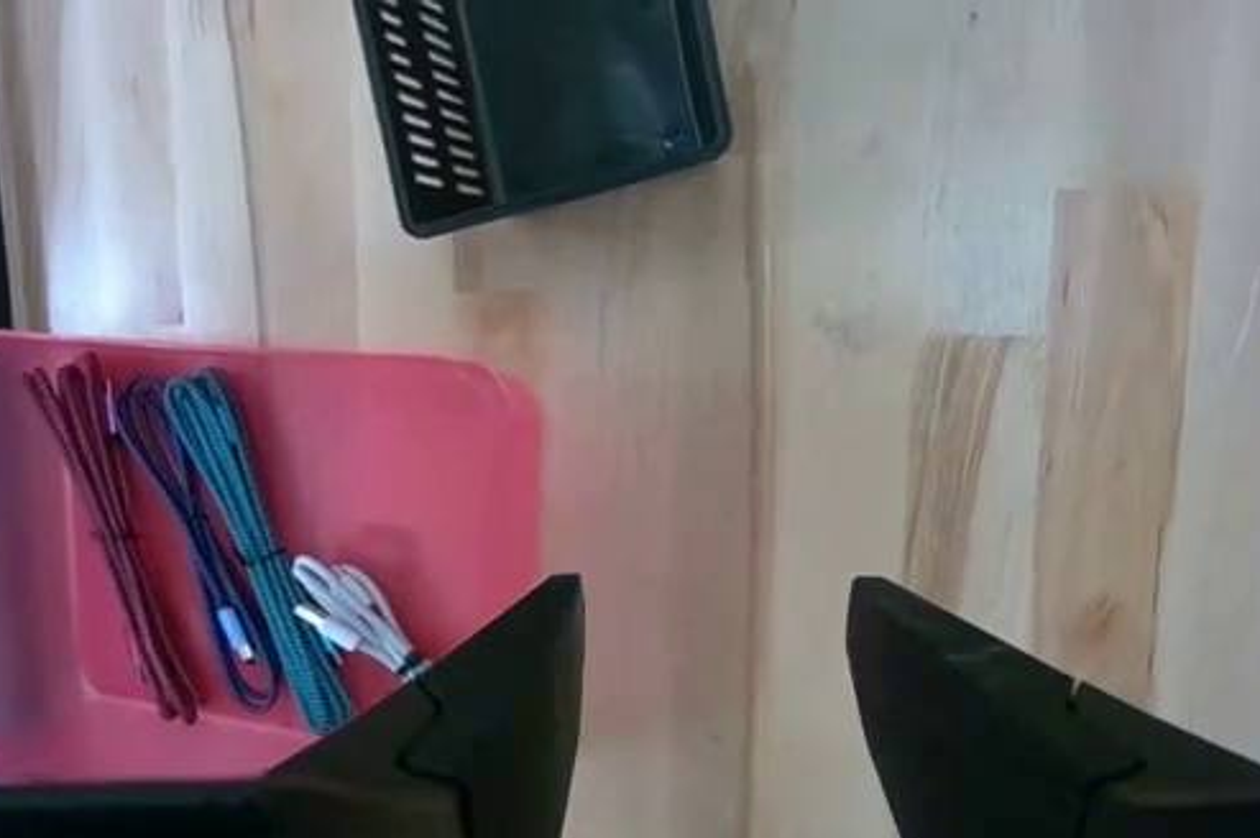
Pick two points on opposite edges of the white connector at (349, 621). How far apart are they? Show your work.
Physical size ≈ 3.0 cm
Endpoints: (329, 642), (381, 590)
Size in pixels = √((381 − 329)² + (642 − 590)²) = 74 px
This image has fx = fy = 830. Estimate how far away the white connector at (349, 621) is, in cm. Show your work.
Distance from the camera = focal length × physical size / size in pixels = 830 × 3.0 / 74 = 33.6 cm
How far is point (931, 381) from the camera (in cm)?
29.2
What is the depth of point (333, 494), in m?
0.353
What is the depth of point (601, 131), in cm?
30.6
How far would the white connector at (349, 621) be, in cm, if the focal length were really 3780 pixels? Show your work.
Distance from the camera = focal length × physical size / size in pixels = 3780 × 3.0 / 74 = 153.2 cm
